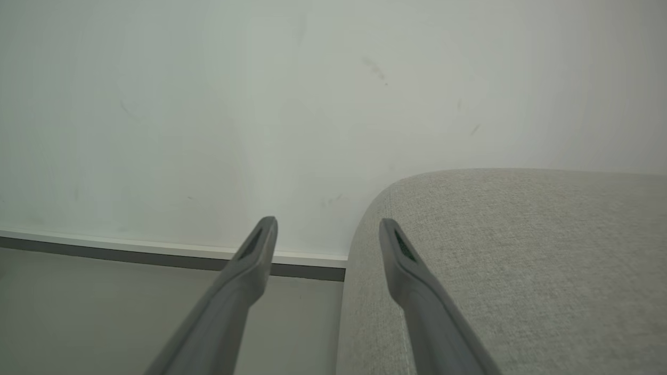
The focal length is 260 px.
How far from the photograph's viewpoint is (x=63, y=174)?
0.517 meters

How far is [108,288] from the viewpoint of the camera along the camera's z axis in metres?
0.533

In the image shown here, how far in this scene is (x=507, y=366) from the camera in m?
0.104

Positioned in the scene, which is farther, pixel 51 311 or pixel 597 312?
pixel 51 311

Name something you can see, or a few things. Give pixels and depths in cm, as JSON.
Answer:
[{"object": "white wall", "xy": [258, 103], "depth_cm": 42.3}]

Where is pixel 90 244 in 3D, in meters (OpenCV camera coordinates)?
(-0.592, 0.138, 0.591)

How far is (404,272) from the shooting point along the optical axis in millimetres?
79

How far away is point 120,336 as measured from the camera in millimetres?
438

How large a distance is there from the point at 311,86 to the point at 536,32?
0.312 meters

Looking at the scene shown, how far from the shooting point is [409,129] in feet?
1.377

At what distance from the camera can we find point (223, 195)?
507mm

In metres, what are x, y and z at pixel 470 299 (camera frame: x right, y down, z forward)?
(0.074, 0.061, 0.136)

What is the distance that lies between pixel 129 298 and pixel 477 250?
2.180 feet

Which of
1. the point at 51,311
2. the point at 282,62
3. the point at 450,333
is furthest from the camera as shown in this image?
the point at 51,311

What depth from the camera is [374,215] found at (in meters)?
0.272

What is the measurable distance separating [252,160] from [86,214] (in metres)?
0.442

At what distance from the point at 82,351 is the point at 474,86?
78.4 cm

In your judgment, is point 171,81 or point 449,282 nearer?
point 449,282
